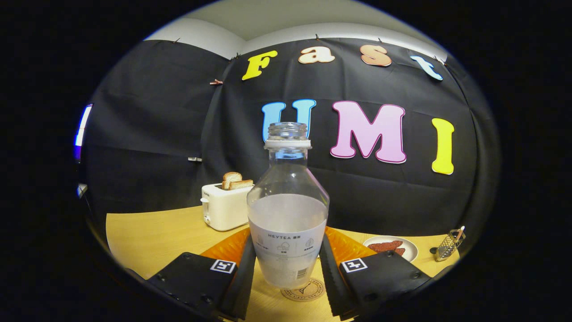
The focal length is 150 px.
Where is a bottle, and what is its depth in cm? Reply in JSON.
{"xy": [287, 198], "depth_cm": 8.9}
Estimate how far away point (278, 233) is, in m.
0.086
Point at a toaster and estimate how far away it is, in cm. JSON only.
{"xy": [225, 209], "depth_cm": 40.4}
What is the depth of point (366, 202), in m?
0.531
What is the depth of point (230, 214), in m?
0.421
